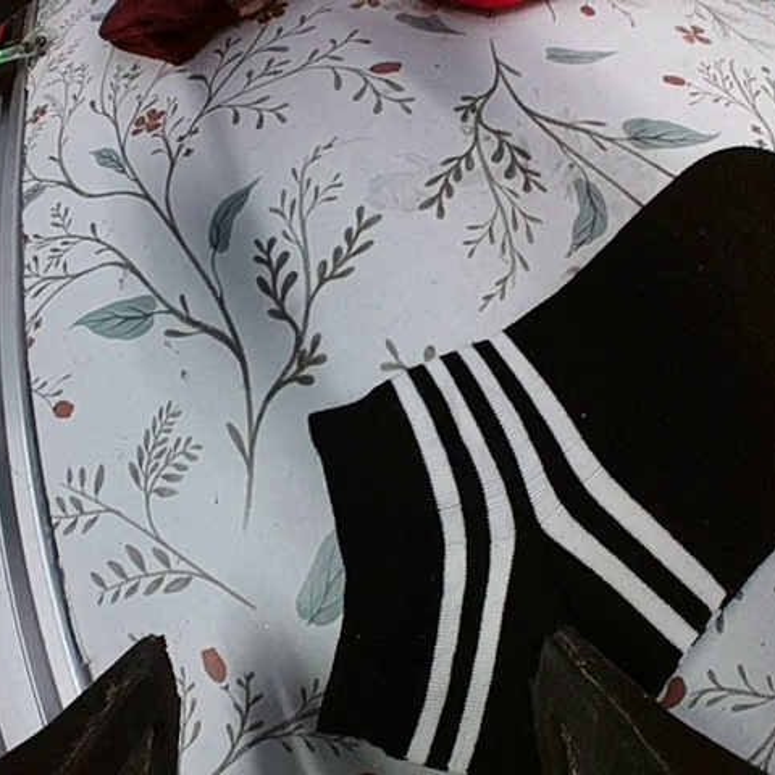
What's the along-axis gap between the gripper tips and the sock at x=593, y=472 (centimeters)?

Around 2.5cm.

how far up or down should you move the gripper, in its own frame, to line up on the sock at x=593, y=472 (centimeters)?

2.6cm up.

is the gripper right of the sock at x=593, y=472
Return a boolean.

False

